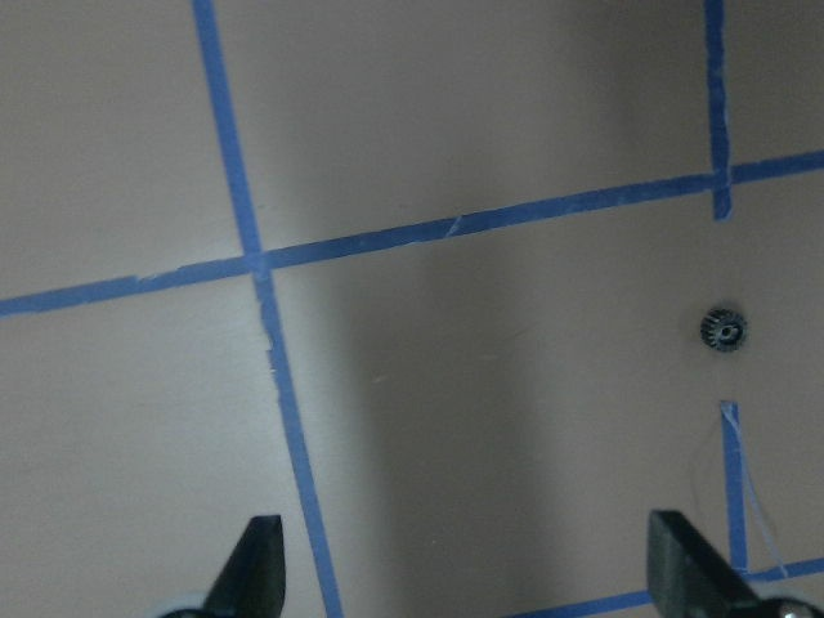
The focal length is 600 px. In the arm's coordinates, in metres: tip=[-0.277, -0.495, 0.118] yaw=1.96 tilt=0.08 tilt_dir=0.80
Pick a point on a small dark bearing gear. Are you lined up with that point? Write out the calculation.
Small dark bearing gear: at (722, 325)
Going straight down, the gripper lands at: (432, 372)
Gap right in the image ≈ 0.146 m
Gap up in the image ≈ 0.021 m
Image right, in the arm's axes = (cos(yaw), sin(yaw)) = (cos(1.96), sin(1.96)) = (-0.379, 0.925)
Image up, in the arm's axes = (-sin(yaw), cos(yaw)) = (-0.925, -0.379)
Move = gap right × image right + gap up × image up = 0.146 × (-0.379, 0.925) + 0.021 × (-0.925, -0.379) = (-0.075, 0.127) m
New position = tip + move = (-0.277, -0.495) + (-0.075, 0.127) = (-0.352, -0.368) m
Distance to move = √((-0.075)² + 0.127²) = 0.147 m
Lined up (within 0.02 m)? 0.147 ≥ 0.02, so no
